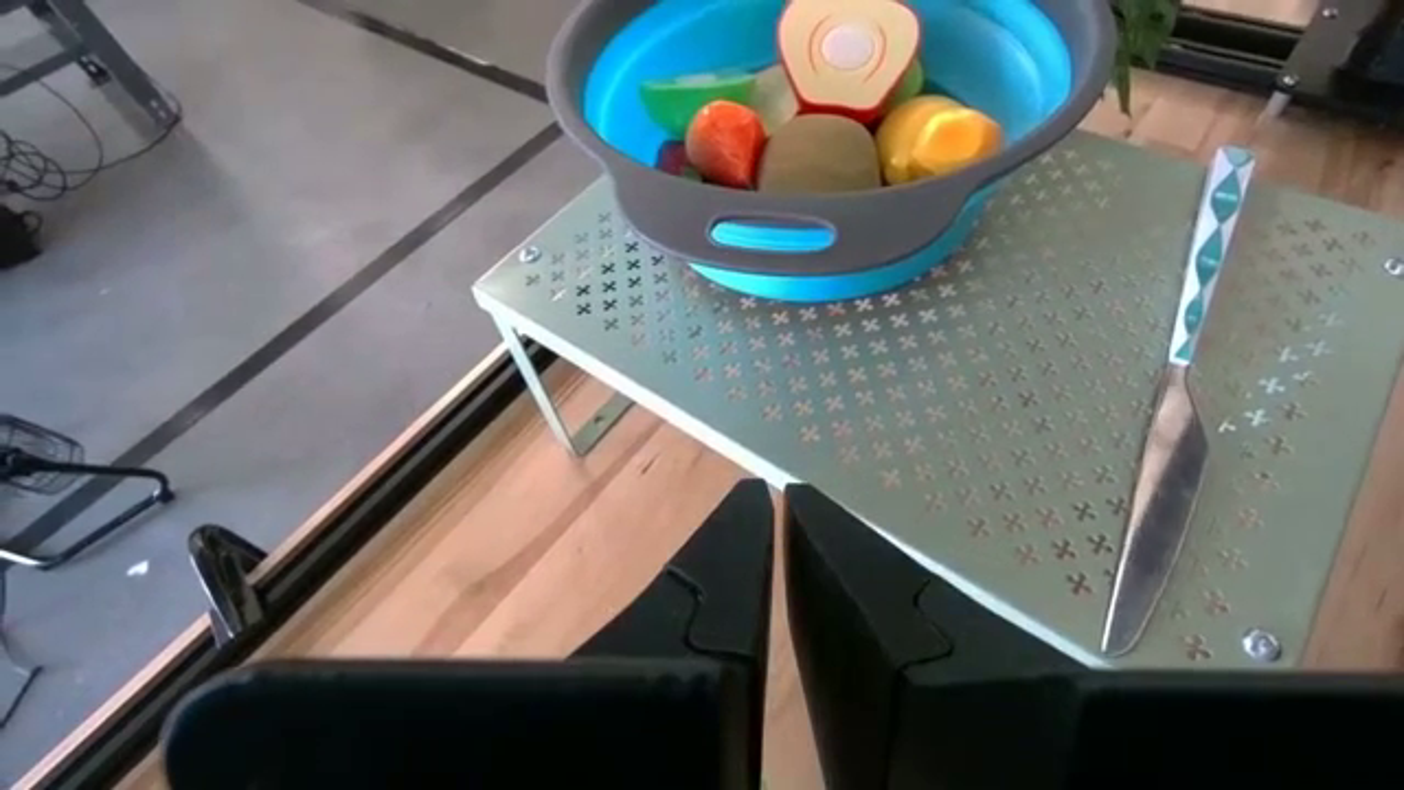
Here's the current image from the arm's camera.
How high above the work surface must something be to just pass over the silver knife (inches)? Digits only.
6.5
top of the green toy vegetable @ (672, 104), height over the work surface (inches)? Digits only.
8.2
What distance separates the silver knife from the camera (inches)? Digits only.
9.0
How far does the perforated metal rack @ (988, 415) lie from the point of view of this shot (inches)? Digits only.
9.7
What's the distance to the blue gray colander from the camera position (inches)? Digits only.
10.4
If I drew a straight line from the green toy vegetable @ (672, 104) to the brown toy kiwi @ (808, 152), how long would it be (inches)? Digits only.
2.4
